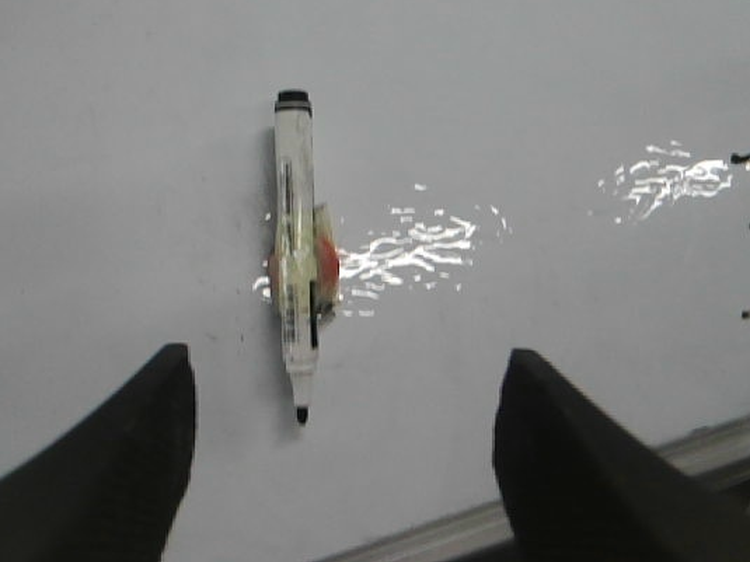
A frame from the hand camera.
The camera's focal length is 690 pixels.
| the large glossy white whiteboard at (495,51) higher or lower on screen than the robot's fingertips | higher |
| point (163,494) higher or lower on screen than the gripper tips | lower |
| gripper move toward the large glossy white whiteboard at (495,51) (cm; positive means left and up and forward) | [-6.9, 2.5, 21.7] |
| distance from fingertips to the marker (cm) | 15.6 |
